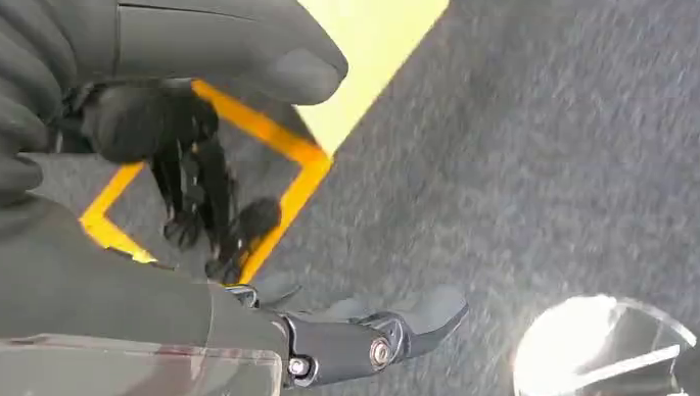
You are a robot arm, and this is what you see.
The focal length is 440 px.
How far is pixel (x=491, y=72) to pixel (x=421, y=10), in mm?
approx. 247 millimeters
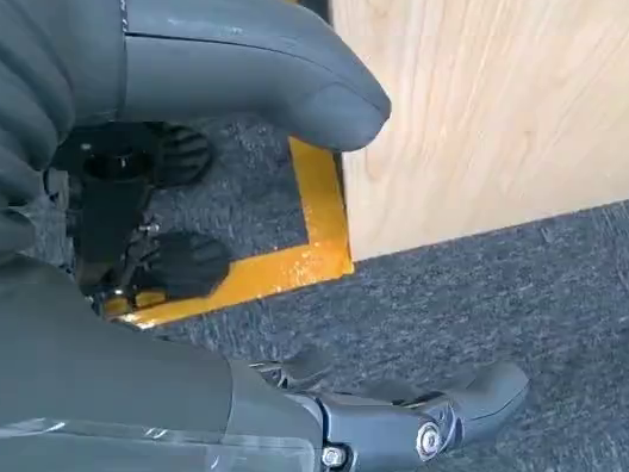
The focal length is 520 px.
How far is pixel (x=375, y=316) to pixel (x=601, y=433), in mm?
approx. 349 millimeters
